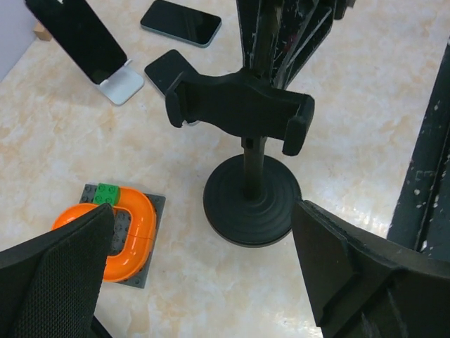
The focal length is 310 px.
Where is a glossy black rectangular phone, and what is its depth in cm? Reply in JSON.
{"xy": [67, 17], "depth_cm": 42.9}
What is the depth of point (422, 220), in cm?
40.4
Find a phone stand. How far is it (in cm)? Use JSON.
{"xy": [241, 101], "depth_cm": 16.5}
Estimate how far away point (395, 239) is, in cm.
39.2
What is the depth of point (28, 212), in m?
0.47
